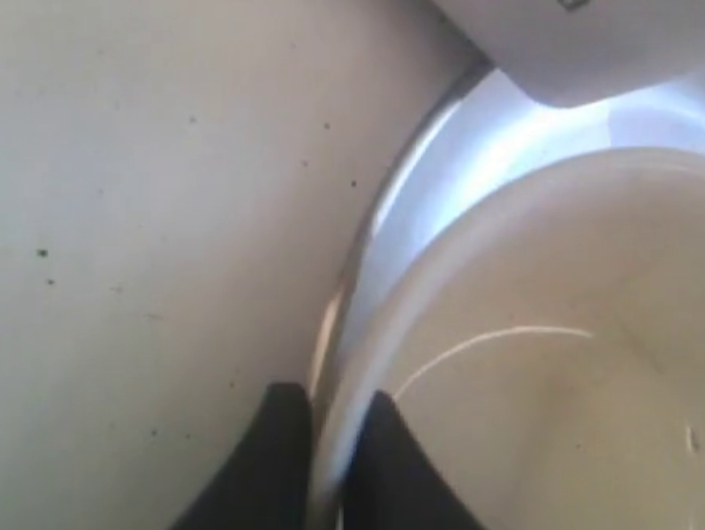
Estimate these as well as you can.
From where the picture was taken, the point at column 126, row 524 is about 13 centimetres away.
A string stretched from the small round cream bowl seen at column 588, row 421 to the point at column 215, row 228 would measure 8 centimetres.
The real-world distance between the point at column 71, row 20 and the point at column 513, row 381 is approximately 10 centimetres.
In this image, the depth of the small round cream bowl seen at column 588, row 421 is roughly 16 centimetres.
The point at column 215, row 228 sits 14 centimetres from the camera.
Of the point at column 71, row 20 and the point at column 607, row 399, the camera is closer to the point at column 71, row 20.
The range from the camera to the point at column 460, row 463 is 15 centimetres.
